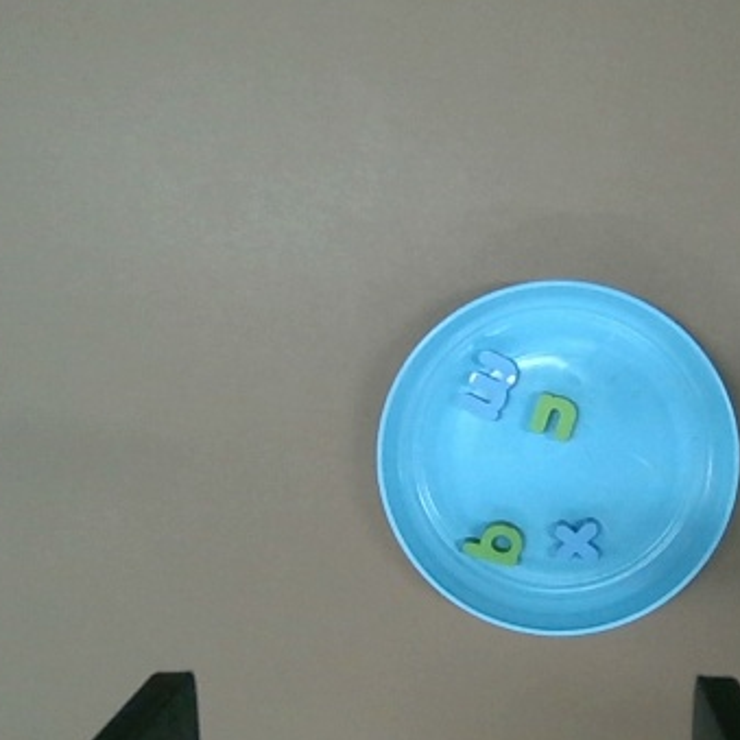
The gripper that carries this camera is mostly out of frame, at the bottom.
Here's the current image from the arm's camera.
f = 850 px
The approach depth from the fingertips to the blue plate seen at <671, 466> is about 32.0 centimeters.
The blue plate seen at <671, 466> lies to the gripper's right.
